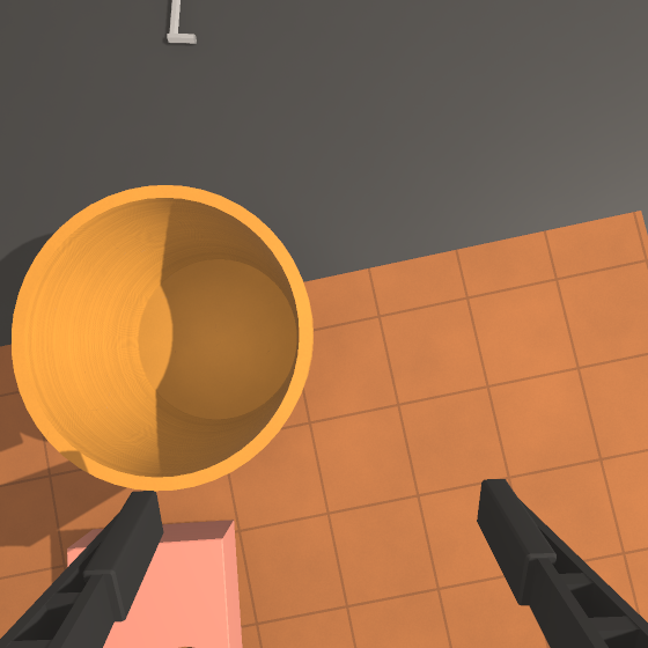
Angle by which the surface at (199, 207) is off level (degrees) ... 88
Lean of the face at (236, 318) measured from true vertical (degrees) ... 90
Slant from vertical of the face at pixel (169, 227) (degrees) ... 6
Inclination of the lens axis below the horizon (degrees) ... 86
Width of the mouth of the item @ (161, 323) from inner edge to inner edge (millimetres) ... 97
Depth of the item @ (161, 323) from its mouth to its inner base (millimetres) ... 66
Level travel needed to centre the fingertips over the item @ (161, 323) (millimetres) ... 72
